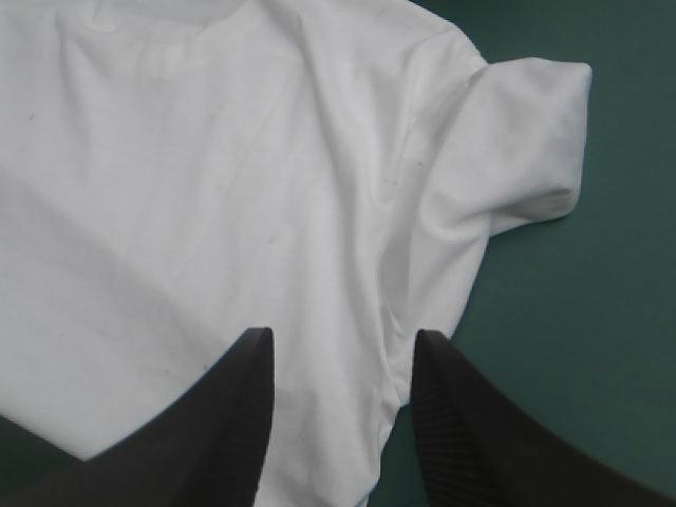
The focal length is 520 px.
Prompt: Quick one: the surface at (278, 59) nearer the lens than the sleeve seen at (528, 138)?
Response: Nope

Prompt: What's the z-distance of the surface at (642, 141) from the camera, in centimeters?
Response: Approx. 30 cm

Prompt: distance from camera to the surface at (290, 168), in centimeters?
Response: Approx. 33 cm

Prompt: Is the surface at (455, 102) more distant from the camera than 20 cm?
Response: Yep

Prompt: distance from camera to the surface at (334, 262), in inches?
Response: Approx. 12 in

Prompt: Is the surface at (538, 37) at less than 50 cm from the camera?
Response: Yep

